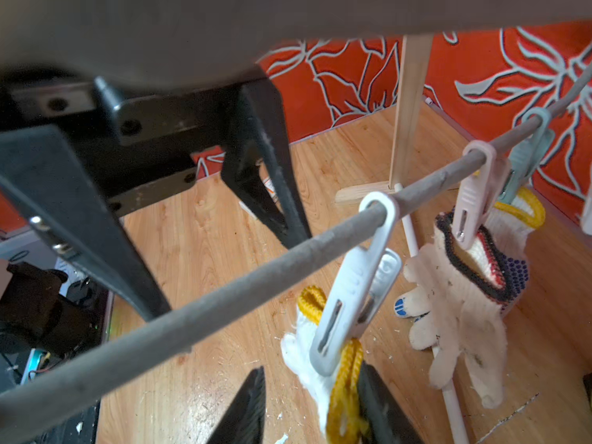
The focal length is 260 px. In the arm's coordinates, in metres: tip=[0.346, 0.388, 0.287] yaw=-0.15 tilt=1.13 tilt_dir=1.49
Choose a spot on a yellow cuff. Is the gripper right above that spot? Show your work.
Yellow cuff: pixel (344, 392)
Spot straight below the gripper: (344, 429)
Error right in the image: about 0.012 m
Error up in the image: about -0.004 m
Image right, in the arm's axes = (cos(yaw), sin(yaw)) = (cos(-0.15), sin(-0.15)) = (0.989, -0.149)
Image up, in the arm's axes = (-sin(yaw), cos(yaw)) = (0.149, 0.989)
Move = error right * image right + error up * image up = 0.012 * (0.989, -0.149) + (-0.004) * (0.149, 0.989) = (0.011, -0.006) m
Target = tip + move = (0.346, 0.388) + (0.011, -0.006) = (0.357, 0.382) m
Distance to move = sqrt(0.011^2 + (-0.006)^2) = 0.013 m
Lined up (within 0.02 m)? 0.013 < 0.02, so yes
